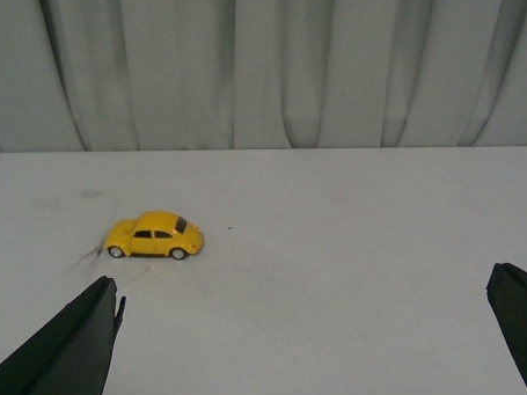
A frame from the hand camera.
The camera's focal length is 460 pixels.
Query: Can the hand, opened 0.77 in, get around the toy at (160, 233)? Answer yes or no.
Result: No.
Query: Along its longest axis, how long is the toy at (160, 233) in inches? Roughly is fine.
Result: around 4 in
